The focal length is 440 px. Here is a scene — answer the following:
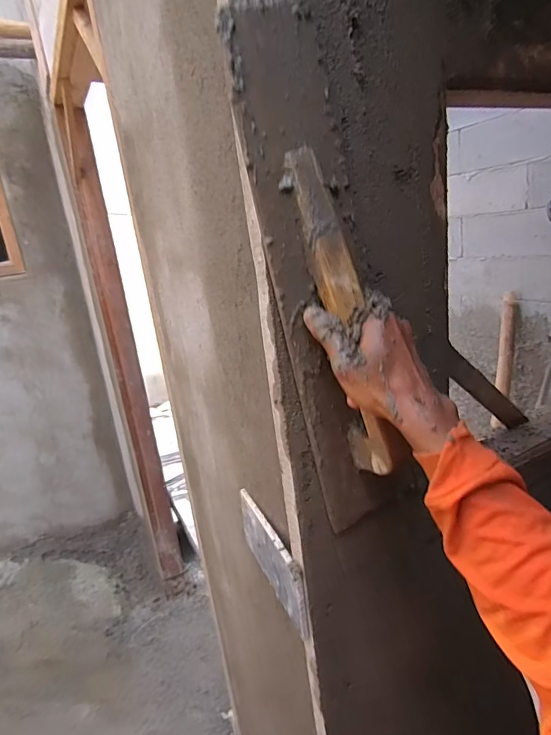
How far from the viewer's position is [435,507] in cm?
35.3

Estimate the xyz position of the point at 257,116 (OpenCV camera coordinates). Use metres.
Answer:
(-0.014, -0.202, 0.357)

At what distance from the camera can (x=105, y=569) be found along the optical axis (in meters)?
2.21

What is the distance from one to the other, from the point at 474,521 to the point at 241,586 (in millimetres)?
595

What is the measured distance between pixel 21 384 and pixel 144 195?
1.67 meters

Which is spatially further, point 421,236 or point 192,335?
point 192,335

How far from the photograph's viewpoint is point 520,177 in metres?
1.88

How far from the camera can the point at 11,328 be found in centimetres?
199.3

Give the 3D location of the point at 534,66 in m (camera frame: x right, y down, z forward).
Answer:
(0.289, -0.337, 0.496)

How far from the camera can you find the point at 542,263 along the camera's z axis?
5.885 ft

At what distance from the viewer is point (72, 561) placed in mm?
2248

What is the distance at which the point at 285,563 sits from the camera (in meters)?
0.52

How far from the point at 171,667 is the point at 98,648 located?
1.043 ft

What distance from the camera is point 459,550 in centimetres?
35.8

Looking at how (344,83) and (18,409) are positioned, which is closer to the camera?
(344,83)

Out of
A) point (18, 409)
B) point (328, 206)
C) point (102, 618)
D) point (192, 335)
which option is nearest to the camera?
point (328, 206)

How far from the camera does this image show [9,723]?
61.71 inches

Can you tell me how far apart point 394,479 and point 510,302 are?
68.75 inches

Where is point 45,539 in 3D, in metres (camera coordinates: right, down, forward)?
(-1.137, 0.849, 2.194)

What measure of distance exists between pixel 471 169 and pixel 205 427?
1.91 metres

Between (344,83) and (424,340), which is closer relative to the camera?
(344,83)

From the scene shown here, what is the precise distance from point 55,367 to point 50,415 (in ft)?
0.79

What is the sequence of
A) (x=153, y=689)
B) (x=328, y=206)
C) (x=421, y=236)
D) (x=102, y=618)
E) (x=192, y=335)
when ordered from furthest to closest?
(x=102, y=618) → (x=153, y=689) → (x=192, y=335) → (x=421, y=236) → (x=328, y=206)
